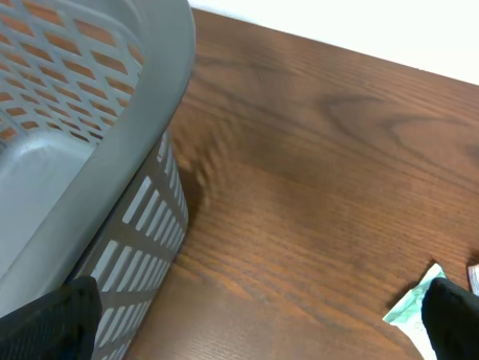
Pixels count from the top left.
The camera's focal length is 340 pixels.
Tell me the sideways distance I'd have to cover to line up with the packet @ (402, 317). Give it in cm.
Right: 15.1cm
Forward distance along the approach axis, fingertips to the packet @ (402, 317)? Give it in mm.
About 182mm
